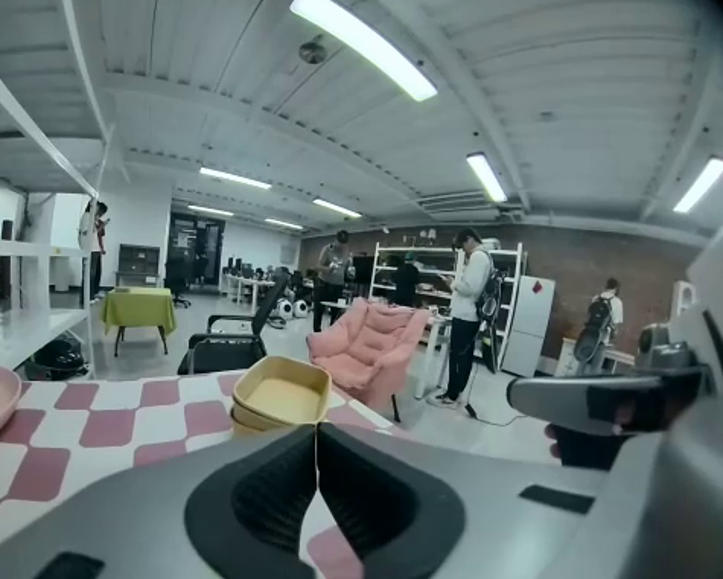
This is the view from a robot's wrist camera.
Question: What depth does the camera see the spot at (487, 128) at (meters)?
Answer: Close to 2.066 meters.

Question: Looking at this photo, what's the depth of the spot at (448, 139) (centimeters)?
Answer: I'd estimate 267.1 centimeters.

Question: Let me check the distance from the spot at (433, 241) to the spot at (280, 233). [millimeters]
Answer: Best guess: 3697 millimeters.

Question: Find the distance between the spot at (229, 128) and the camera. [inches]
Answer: I'd estimate 96.9 inches.

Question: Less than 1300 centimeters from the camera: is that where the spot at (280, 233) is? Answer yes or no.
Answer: Yes.

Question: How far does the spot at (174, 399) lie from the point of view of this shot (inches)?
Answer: 10.3 inches.

